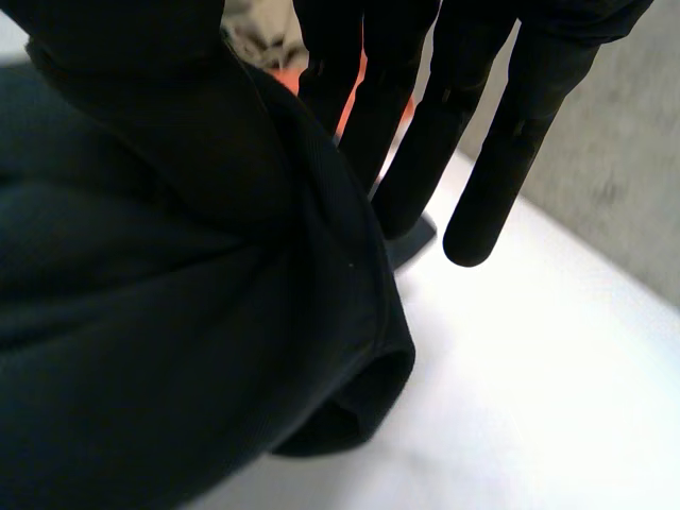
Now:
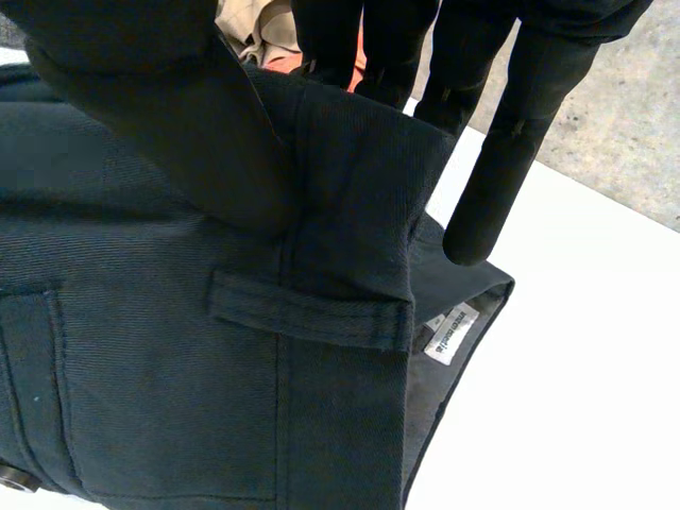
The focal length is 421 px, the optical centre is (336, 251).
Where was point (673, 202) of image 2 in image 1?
out of view
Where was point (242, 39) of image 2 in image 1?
[266, 39]
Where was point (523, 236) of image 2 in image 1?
[540, 309]
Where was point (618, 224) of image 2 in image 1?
[649, 314]
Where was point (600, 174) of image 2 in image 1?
[634, 253]
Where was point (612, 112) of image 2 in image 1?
[657, 188]
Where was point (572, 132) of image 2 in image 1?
[607, 204]
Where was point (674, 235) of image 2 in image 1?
out of view
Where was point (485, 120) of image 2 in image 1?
hidden
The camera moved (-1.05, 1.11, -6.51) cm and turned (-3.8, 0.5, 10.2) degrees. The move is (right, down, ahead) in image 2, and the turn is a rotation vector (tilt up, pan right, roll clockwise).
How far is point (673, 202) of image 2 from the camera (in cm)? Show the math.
Same point in image 1: out of view, so can't triangulate
Depth by eye ≈ 57.9 cm
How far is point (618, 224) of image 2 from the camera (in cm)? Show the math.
Same point in image 1: (649, 314)
Lens distortion: small
Without the rotation = (649, 314) rotated by (3.8, -0.5, -10.2) degrees = (646, 230)
Parallax in x = 646 - 618 = 28 px
Pixels from centre = 646 - 336 = 310 px
Depth = (focal length · move right - pixels from centre · move ahead) / parallax = (421 · (-1.05) - 310 · (-6.51)) / 28 = (-442.05 - (-2018.1)) / 28 = 1576.05 / 28 = 56.3 cm
